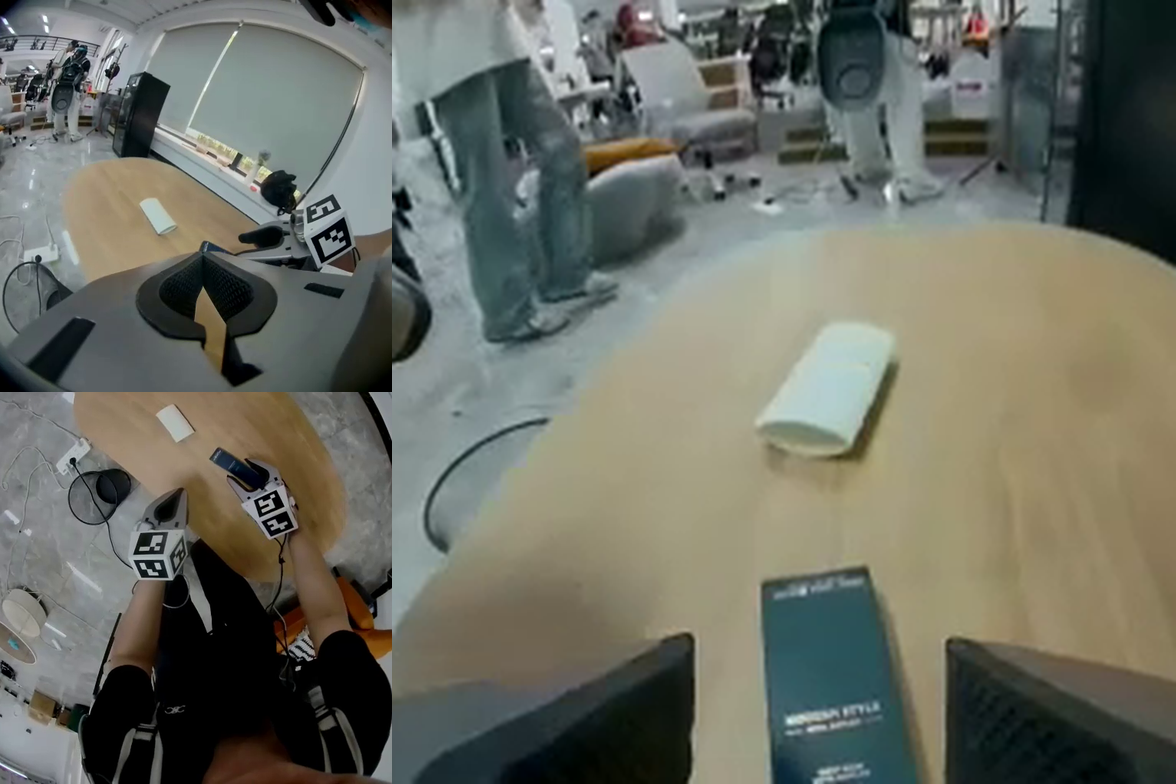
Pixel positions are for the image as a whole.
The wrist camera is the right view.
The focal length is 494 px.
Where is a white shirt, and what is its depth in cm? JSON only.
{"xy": [472, 38], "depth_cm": 93.7}
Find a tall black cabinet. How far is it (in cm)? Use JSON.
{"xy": [1141, 70], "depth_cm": 100.3}
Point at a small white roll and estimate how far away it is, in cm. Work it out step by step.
Location: (828, 386)
Endpoints: (793, 370), (876, 411)
Span in pixels = √((876 - 793)² + (411 - 370)²) = 93 px
True span ≈ 5.3 cm
Depth = focal length · true span / span in pixels = 494 · 5.3 / 93 = 28.2 cm
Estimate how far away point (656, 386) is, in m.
0.330
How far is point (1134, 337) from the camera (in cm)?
32.5
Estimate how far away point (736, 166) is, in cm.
317.4
